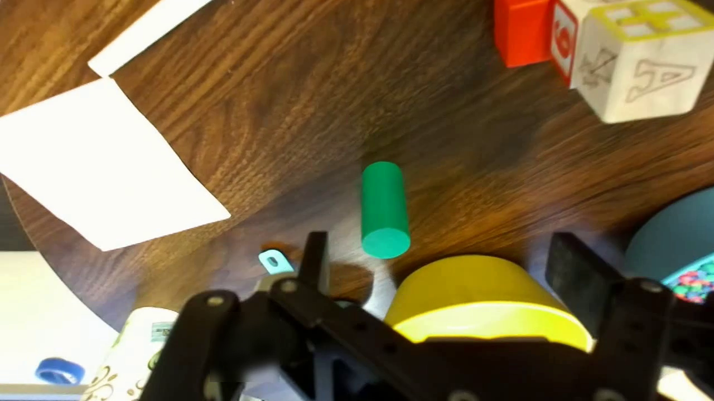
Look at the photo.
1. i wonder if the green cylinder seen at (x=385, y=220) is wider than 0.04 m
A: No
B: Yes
A
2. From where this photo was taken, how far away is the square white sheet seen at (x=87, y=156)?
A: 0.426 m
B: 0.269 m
B
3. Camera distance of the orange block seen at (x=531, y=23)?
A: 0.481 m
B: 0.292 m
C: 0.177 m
C
